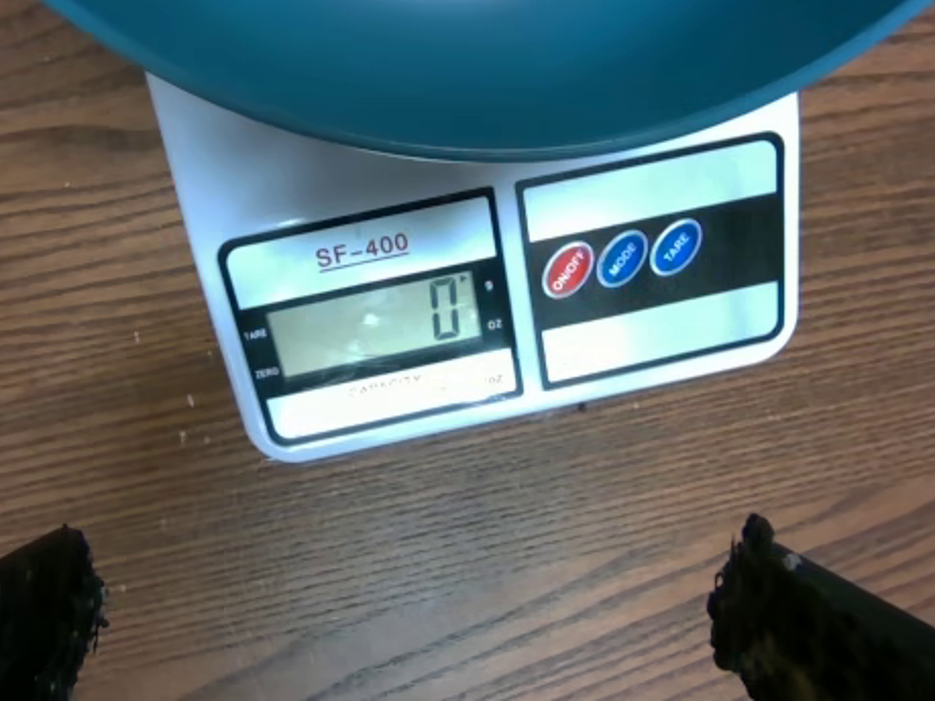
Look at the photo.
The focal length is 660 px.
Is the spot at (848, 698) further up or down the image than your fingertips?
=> Down
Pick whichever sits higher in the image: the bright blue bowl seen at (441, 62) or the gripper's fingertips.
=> The bright blue bowl seen at (441, 62)
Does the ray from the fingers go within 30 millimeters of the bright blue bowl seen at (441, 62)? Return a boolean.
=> False
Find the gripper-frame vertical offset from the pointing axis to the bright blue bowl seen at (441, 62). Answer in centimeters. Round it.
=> up: 6
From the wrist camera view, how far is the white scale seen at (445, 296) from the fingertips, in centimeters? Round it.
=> 8
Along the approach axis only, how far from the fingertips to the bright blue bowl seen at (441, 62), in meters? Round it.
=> 0.06
